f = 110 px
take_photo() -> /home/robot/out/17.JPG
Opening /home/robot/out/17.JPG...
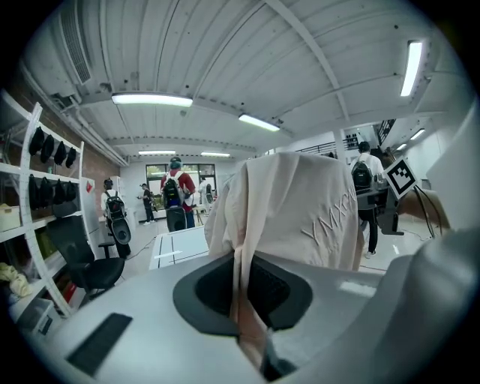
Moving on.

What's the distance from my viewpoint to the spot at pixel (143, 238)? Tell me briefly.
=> Somewhere near 2.45 m.
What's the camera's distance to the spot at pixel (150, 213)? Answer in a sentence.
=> It's 3.93 m away.
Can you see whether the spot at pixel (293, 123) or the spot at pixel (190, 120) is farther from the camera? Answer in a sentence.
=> It would be the spot at pixel (293, 123).
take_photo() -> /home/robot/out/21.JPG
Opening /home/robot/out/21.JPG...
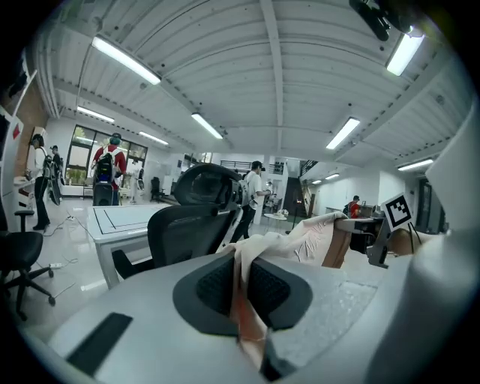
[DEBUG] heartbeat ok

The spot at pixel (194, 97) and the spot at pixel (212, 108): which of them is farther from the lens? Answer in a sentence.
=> That's the spot at pixel (212, 108).
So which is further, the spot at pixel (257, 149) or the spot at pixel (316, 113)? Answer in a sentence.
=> The spot at pixel (257, 149) is further away.
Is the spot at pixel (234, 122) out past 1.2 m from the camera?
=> Yes
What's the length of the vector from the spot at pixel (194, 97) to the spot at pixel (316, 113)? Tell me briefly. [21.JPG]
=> Straight line: 2.52 m.
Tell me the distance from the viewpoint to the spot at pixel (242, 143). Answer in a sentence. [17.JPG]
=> The spot at pixel (242, 143) sits about 4.42 m away.
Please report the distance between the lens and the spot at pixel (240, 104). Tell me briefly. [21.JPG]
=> Roughly 2.05 m.
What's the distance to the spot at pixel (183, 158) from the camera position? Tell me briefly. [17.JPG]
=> Around 4.21 m.
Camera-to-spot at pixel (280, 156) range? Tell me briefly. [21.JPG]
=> Maybe 3.93 m.
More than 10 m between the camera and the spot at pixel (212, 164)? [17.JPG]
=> No
